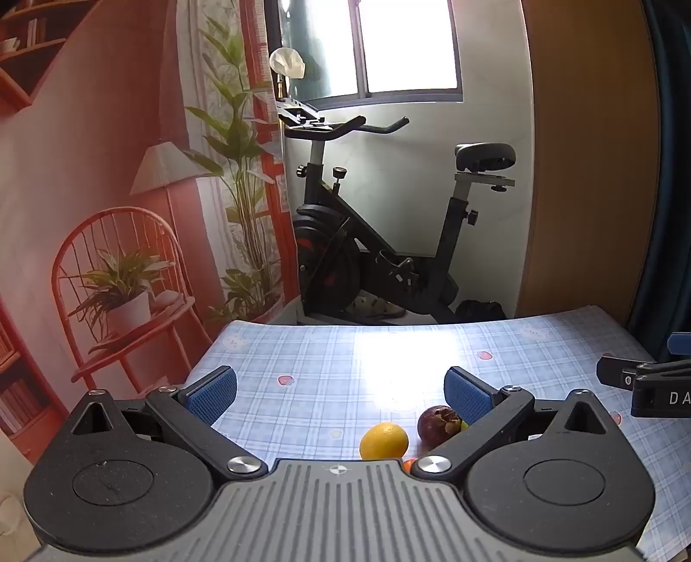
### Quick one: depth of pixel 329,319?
Pixel 329,319 sits about 1423 mm away.

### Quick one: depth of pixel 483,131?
Pixel 483,131 sits about 1079 mm away.

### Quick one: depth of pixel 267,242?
Pixel 267,242 sits about 1091 mm away.

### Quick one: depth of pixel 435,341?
Pixel 435,341 sits about 541 mm away.

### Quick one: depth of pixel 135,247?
Pixel 135,247 sits about 669 mm away.

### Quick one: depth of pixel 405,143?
Pixel 405,143 sits about 1189 mm away.

